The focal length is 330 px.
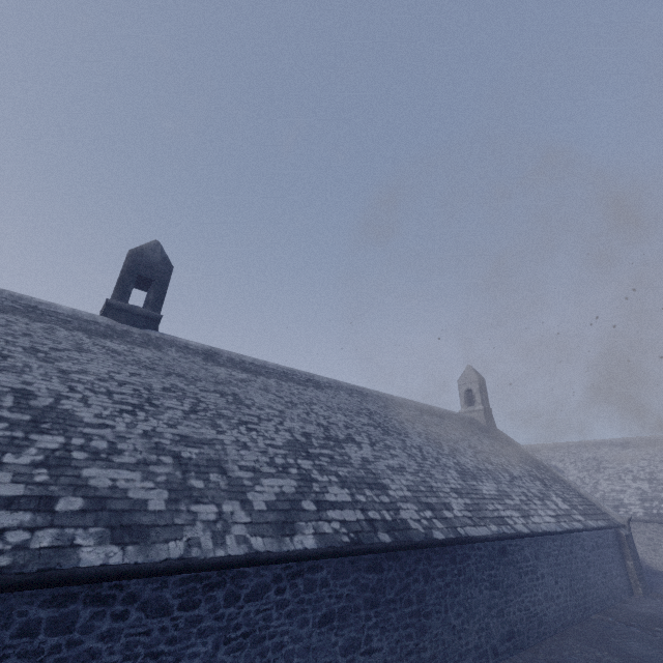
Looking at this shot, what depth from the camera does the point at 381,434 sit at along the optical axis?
44.0 feet

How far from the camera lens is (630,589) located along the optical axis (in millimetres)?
15602

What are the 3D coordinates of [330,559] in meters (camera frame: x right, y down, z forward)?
(-0.01, 4.70, 6.82)

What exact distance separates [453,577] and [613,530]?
14.1 m

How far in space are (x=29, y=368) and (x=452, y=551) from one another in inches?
454

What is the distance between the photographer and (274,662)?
557cm

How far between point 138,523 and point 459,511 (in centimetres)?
926

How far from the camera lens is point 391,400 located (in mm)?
18703

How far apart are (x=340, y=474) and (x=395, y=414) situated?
310 inches

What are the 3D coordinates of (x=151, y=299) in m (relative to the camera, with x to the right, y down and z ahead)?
(-6.87, -1.21, 12.67)

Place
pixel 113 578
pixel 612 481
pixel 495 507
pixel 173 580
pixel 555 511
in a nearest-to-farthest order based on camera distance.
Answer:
pixel 113 578 → pixel 173 580 → pixel 495 507 → pixel 555 511 → pixel 612 481

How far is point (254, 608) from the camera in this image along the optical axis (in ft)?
18.5

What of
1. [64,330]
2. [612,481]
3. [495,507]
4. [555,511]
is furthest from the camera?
[612,481]

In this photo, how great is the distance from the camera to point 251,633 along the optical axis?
550 cm

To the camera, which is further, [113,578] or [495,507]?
[495,507]

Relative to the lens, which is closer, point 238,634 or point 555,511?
point 238,634

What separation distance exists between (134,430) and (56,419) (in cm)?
139

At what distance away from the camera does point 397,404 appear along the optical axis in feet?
60.7

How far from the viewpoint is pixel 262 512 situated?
6.74 metres

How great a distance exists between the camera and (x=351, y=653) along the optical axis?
6.44m

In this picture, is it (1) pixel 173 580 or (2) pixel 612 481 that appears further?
(2) pixel 612 481

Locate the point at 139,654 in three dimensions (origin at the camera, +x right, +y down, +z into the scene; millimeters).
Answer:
(-2663, 4472, 4594)

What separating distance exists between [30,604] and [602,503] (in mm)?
24036
